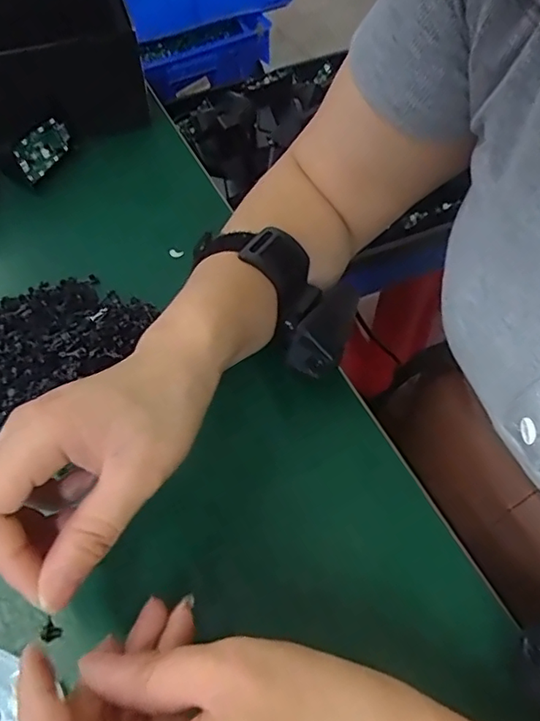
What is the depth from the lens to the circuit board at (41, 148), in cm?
48.2
